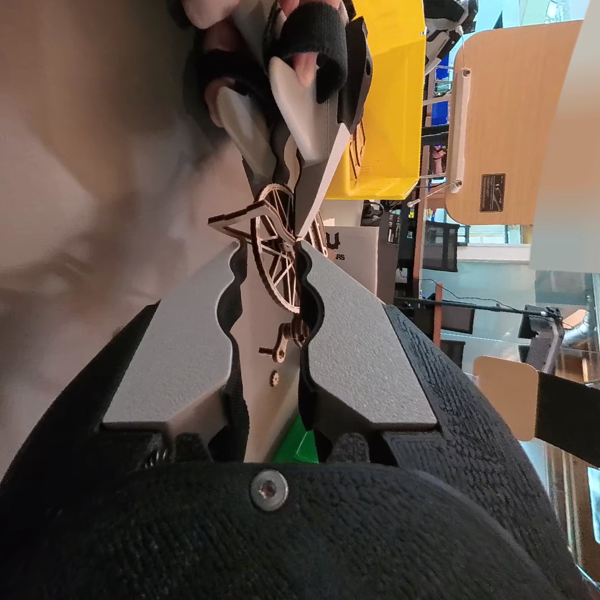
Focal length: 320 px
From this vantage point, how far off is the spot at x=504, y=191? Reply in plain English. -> The depth is 60.8 centimeters.
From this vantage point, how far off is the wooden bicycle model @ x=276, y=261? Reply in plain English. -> The depth is 14.3 centimeters.
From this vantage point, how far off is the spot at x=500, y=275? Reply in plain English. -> The depth is 387.2 centimeters.
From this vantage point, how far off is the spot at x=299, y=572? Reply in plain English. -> The depth is 4.6 centimeters.
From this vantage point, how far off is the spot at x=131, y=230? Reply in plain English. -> The depth is 14.0 centimeters.
